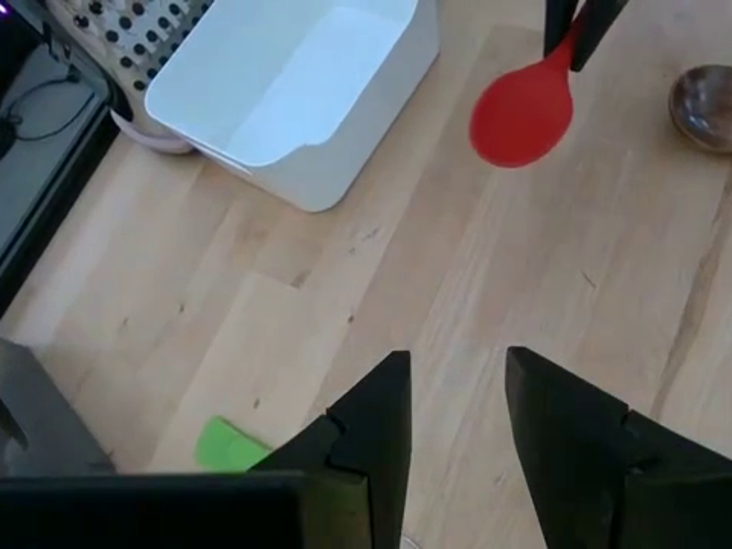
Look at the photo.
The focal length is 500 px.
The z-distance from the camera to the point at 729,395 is 9.6 in.
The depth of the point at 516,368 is 3.8 in.
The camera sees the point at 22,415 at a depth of 13.3 in.
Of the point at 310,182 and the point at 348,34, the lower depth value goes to the point at 310,182.
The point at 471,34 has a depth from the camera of 15.0 in.
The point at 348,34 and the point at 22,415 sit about 14.6 in from each other.
